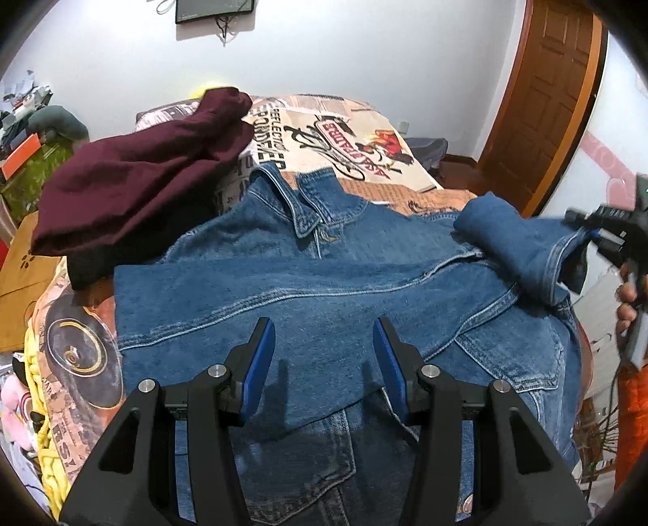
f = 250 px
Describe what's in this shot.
An open black gripper with blue pads is over a denim jacket with its sleeve folded across, lying on a patterned cover beside a maroon garment, with a wooden door behind and a second gripper held at the right.
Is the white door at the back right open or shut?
The door is brown, not white.
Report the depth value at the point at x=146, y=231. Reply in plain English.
Close to 22.5 cm.
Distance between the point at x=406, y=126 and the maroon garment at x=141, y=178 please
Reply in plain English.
Looks like 176.0 cm.
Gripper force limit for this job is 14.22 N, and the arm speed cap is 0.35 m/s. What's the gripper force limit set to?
14.22 N
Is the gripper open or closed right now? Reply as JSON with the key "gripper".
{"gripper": "open"}
